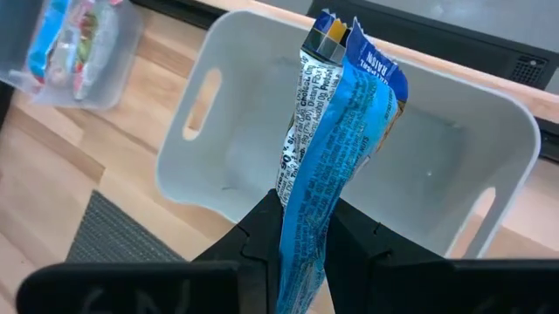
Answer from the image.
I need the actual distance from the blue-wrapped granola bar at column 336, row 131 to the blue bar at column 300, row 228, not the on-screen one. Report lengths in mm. 29
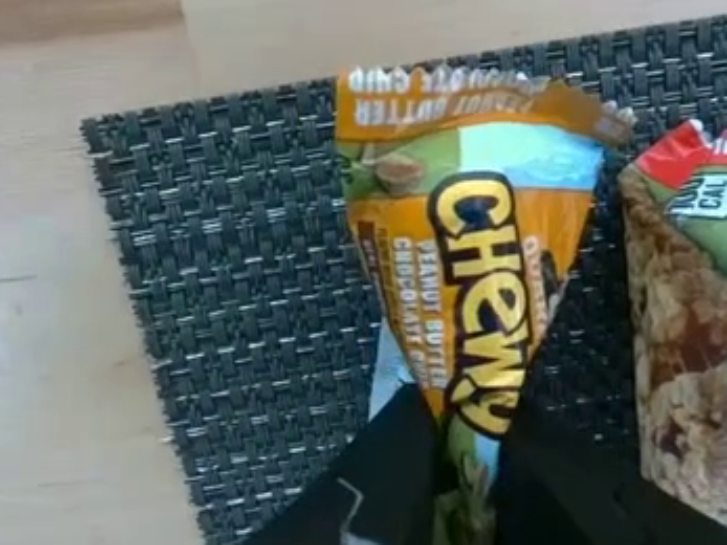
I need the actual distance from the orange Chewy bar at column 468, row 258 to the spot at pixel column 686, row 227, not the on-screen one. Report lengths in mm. 35
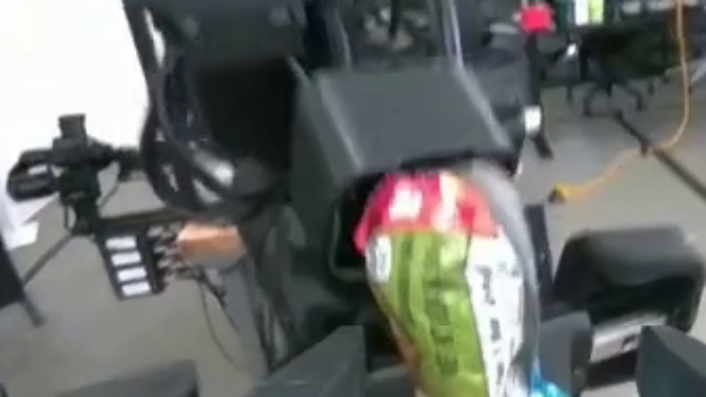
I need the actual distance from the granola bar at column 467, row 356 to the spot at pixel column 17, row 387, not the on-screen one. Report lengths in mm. 3107
